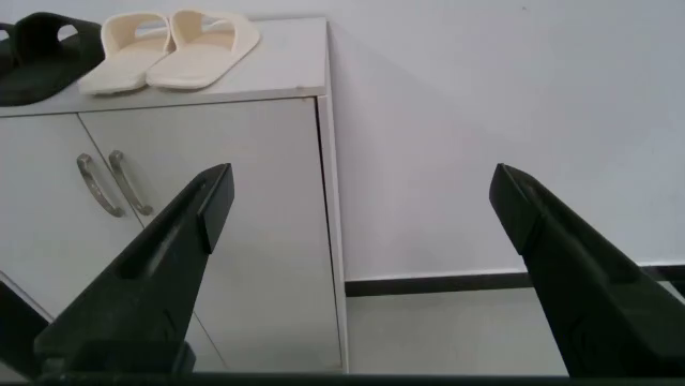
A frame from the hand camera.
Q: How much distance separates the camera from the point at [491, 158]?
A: 64.8 centimeters or so.
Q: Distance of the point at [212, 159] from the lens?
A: About 38.1 centimeters.
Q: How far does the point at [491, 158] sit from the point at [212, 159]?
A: The distance is about 49.8 centimeters.
